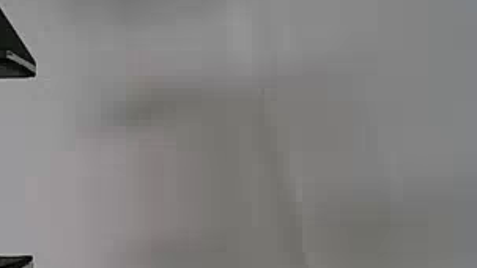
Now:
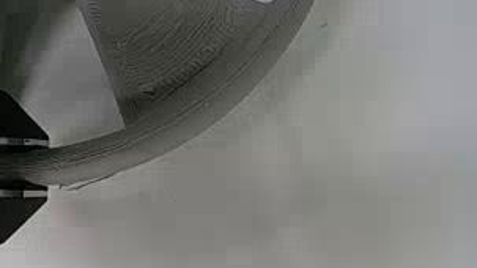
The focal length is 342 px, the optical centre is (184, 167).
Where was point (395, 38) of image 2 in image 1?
out of view
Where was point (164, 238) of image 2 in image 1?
[131, 16]
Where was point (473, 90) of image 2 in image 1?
out of view
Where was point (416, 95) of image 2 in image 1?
out of view
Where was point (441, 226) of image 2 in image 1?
[369, 30]
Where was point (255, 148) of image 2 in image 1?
out of view
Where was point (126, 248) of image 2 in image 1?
[99, 21]
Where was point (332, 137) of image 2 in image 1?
out of view
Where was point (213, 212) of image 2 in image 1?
out of view
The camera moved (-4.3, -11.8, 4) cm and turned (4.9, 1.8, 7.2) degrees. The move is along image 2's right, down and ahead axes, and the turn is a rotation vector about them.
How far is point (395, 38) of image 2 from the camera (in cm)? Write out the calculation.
Match in image 1: out of view, so can't triangulate
Depth by eye ≈ 19.6 cm
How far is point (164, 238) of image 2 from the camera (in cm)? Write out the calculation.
Match in image 1: (131, 16)
Lens distortion: small
With the camera's turn undone = (131, 16) rotated by (-4.9, -1.8, -7.2) degrees = (106, 57)
Disparity in y = 57 − 238 = -181 px
Pixels from centre = 57 − 167 = -110 px
Depth = (focal length × move down − pixels from centre × move ahead) ÷ disparity = (342 × (-11.8) − (-110) × 4) ÷ (-181) = (-4035.6 − (-440)) ÷ (-181) = -3595.6 ÷ (-181) = 19.9 cm
